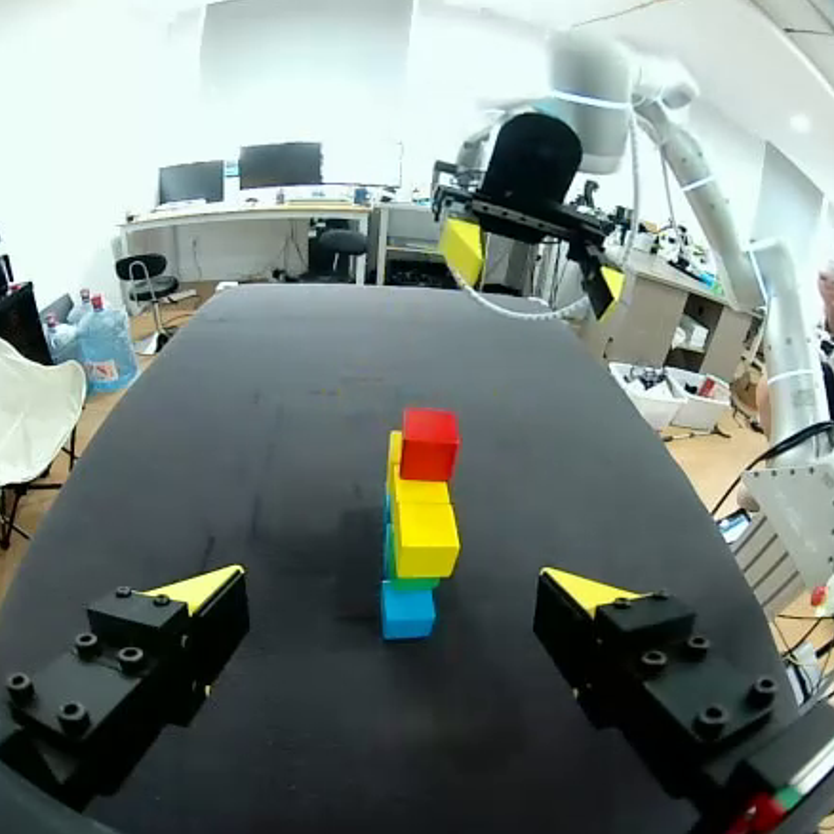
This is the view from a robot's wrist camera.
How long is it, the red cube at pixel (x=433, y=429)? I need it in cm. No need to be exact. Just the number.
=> 4
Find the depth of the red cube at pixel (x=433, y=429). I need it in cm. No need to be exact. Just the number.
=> 23
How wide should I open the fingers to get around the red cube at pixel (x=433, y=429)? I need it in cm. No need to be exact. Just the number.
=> 3
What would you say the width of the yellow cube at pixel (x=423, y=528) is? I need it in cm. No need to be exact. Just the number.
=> 3
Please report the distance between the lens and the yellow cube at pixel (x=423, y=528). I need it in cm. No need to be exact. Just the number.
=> 21
